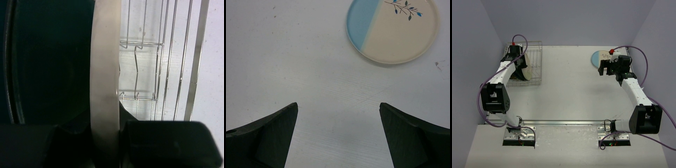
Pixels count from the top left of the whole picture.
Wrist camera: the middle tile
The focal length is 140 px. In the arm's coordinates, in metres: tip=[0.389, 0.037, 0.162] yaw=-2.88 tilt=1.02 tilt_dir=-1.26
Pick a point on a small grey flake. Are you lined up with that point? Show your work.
Small grey flake: pixel (437, 64)
Spot straight below the gripper: (345, 108)
Offset right in the image ≈ 0.217 m
Offset up in the image ≈ 0.097 m
Image right, in the arm's axes = (cos(yaw), sin(yaw)) = (cos(-2.88), sin(-2.88)) = (-0.966, -0.259)
Image up, in the arm's axes = (-sin(yaw), cos(yaw)) = (0.259, -0.966)
Move = offset right × image right + offset up × image up = 0.217 × (-0.966, -0.259) + 0.097 × (0.259, -0.966) = (-0.184, -0.150) m
New position = tip + move = (0.389, 0.037) + (-0.184, -0.150) = (0.205, -0.113) m
Length of the move = √((-0.184)² + (-0.150)²) = 0.237 m
Lined up (within 0.02 m)? 0.237 ≥ 0.02, so no
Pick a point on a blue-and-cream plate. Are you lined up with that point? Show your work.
Blue-and-cream plate: pixel (394, 31)
Spot straight below the gripper: (345, 108)
Offset right in the image ≈ 0.122 m
Offset up in the image ≈ 0.181 m
Image right, in the arm's axes = (cos(yaw), sin(yaw)) = (cos(-2.88), sin(-2.88)) = (-0.966, -0.259)
Image up, in the arm's axes = (-sin(yaw), cos(yaw)) = (0.259, -0.966)
Move = offset right × image right + offset up × image up = 0.122 × (-0.966, -0.259) + 0.181 × (0.259, -0.966) = (-0.071, -0.206) m
New position = tip + move = (0.389, 0.037) + (-0.071, -0.206) = (0.318, -0.169) m
Length of the move = √((-0.071)² + (-0.206)²) = 0.218 m
Lined up (within 0.02 m)? 0.218 ≥ 0.02, so no
